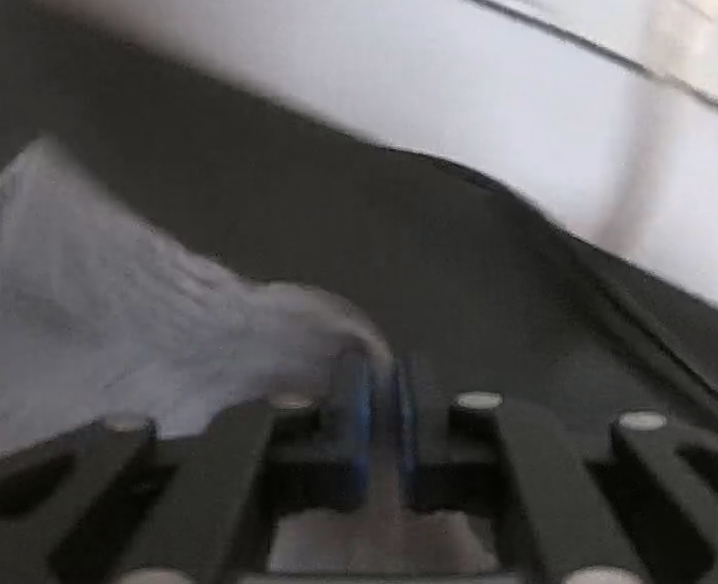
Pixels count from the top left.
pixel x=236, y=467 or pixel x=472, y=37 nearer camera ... Pixel x=236, y=467
